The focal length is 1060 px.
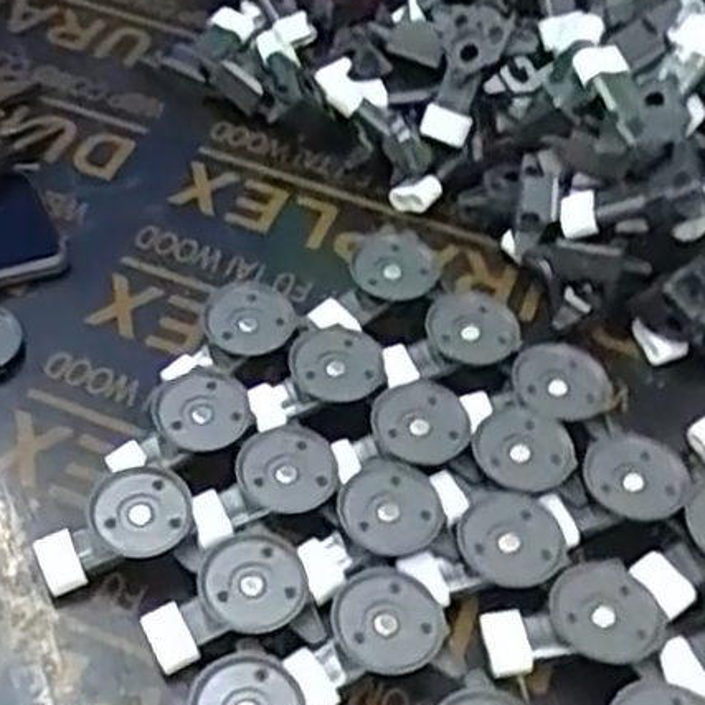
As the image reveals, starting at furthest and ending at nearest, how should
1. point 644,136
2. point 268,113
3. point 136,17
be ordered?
point 136,17 → point 268,113 → point 644,136

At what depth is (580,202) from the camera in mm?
550

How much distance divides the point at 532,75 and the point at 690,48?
0.077 metres

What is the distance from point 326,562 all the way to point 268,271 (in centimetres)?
17.5

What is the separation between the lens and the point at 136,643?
41.4 cm

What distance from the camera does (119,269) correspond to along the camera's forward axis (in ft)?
1.793

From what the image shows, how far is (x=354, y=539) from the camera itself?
43.9 centimetres

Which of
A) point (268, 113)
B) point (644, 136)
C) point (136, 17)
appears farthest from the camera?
point (136, 17)

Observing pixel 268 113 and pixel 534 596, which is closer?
pixel 534 596

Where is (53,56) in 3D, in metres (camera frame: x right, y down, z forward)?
(-0.182, -0.180, 0.645)

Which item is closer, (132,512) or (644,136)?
(132,512)

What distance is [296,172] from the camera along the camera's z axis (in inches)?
24.05

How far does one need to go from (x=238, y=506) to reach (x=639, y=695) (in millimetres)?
174

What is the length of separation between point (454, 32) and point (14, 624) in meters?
0.377

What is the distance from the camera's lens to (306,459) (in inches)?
17.96

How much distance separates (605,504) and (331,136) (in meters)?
0.270

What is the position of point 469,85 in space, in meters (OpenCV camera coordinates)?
(0.060, -0.140, 0.585)

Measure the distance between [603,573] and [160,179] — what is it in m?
0.324

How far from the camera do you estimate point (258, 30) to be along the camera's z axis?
2.197 ft

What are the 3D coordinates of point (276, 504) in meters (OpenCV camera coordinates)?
(-0.032, 0.065, 0.446)

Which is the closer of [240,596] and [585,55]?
[240,596]

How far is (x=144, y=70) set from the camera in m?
0.636

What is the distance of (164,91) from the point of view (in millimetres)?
633
